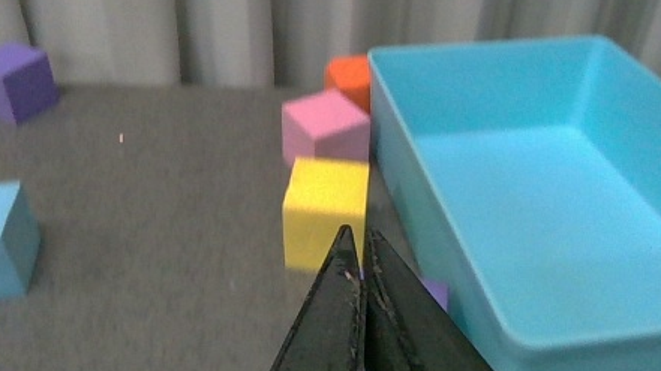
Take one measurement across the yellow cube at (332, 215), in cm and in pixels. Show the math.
Physical size ≈ 5.6 cm
Opposite edges: (284, 212), (365, 218)
Size in pixels = √((365 - 284)² + (218 - 212)²) = 81 px
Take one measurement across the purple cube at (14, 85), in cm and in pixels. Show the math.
Physical size ≈ 8.6 cm
Opposite edges: (1, 45), (25, 119)
Size in pixels = √((25 - 1)² + (119 - 45)²) = 78 px
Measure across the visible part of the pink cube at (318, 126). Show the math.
Physical size ≈ 7.8 cm
Opposite edges: (282, 129), (368, 124)
Size in pixels = √((368 - 282)² + (129 - 124)²) = 86 px
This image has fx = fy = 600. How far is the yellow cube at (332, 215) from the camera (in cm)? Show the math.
Distance from the camera = focal length · physical size / size in pixels = 600 · 5.6 / 81 = 41.5 cm
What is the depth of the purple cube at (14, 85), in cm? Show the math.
Distance from the camera = focal length · physical size / size in pixels = 600 · 8.6 / 78 = 66.2 cm
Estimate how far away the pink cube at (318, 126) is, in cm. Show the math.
Distance from the camera = focal length · physical size / size in pixels = 600 · 7.8 / 86 = 54.4 cm
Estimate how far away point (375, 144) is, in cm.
55.2
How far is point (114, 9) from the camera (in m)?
0.634
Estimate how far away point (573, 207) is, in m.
0.503
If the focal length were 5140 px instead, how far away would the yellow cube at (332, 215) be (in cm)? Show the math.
Distance from the camera = focal length · physical size / size in pixels = 5140 · 5.6 / 81 = 355.4 cm
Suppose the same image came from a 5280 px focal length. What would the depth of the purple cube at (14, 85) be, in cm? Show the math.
Distance from the camera = focal length · physical size / size in pixels = 5280 · 8.6 / 78 = 582.2 cm
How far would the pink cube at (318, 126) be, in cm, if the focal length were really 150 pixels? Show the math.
Distance from the camera = focal length · physical size / size in pixels = 150 · 7.8 / 86 = 13.6 cm
